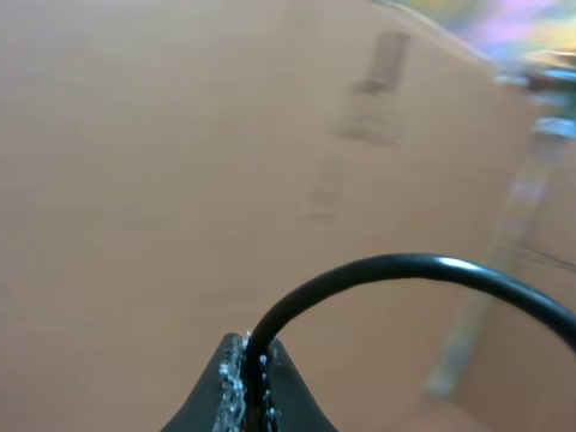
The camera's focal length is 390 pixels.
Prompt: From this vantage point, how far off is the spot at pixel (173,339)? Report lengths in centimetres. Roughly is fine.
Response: Somewhere near 37 cm.

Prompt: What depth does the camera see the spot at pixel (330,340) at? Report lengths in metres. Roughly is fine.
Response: I'd estimate 0.57 m.

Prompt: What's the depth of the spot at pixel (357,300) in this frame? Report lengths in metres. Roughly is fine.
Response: The spot at pixel (357,300) sits about 0.58 m away.

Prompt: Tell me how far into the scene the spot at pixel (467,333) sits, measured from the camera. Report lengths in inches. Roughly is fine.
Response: Around 40 in.

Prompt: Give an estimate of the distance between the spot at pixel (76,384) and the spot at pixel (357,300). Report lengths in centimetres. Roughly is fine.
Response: ~39 cm

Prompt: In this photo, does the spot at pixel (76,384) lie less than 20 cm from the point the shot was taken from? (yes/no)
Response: no

